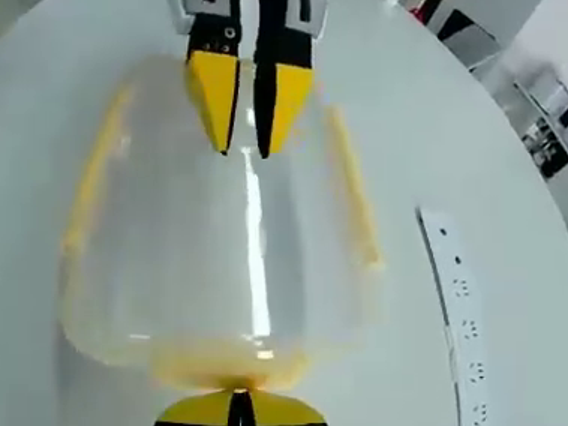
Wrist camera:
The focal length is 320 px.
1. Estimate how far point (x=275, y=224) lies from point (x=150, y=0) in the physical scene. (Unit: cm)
approx 48.5 centimeters
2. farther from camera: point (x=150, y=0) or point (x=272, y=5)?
Point (x=150, y=0), it's more distant.
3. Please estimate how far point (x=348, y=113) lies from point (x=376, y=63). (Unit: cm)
I get 23.8 centimeters.
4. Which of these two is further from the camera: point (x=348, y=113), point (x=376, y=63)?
Point (x=376, y=63) lies farther out.
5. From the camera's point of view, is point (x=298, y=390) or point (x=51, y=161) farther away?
Point (x=51, y=161) is the more distant one.
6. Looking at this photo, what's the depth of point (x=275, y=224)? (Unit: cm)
I'd estimate 24.4 centimeters.
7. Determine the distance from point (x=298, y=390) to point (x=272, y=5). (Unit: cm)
Best guess: 23.3 centimeters.
